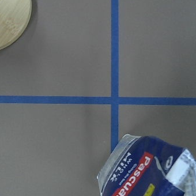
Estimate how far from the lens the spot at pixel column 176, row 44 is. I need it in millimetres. 362 millimetres
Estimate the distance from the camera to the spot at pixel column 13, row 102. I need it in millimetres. 346 millimetres
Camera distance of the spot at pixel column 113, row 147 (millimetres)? 343 millimetres
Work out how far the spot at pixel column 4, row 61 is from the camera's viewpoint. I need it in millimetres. 353 millimetres
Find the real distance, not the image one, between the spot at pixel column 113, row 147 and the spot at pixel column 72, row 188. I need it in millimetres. 74 millimetres
